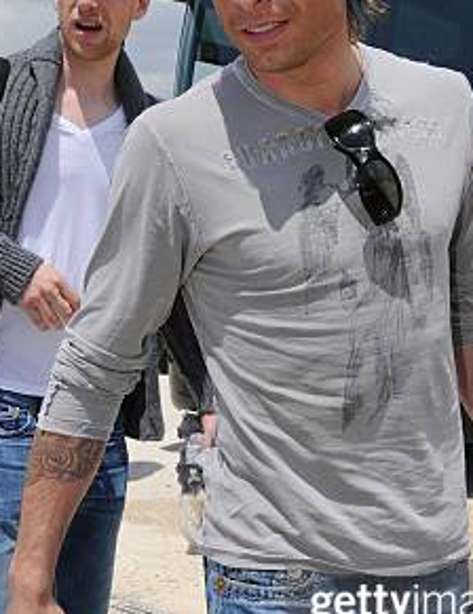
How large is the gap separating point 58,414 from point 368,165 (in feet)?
1.92

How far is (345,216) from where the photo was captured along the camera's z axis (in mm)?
1803

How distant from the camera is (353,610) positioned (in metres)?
1.82

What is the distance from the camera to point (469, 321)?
2107 mm

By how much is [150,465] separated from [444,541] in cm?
611

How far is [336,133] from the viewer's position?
71.5 inches

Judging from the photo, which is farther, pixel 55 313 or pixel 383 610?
pixel 55 313

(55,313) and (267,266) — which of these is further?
(55,313)

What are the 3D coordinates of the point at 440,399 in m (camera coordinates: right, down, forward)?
(0.31, 0.14, 1.90)

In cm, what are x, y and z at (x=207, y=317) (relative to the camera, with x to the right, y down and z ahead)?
(-4, 2, 187)

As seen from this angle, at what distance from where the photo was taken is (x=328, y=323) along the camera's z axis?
1.79m

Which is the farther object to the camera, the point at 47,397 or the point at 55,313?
the point at 55,313

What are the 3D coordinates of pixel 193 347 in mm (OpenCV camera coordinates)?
(-79, 74, 2324)

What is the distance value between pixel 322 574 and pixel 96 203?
1110 mm

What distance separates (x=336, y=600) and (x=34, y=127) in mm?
1231

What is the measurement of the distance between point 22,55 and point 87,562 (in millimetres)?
1077

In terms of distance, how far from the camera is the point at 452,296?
6.84ft

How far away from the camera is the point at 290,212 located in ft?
5.87

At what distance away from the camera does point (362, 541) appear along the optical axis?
1797mm

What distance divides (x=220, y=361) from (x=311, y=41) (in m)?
0.48

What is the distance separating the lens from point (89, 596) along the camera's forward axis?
2775 mm
